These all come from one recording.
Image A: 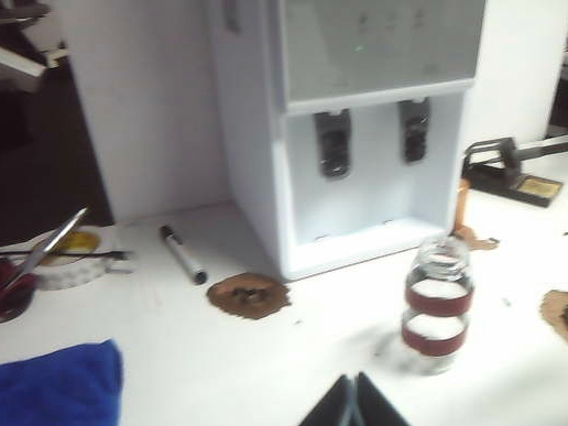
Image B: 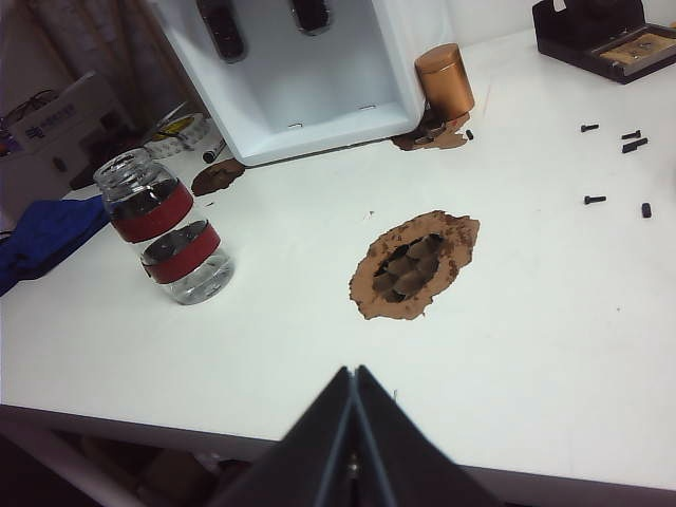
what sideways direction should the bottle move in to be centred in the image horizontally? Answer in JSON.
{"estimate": "right"}
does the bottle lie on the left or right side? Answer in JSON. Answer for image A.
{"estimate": "right"}
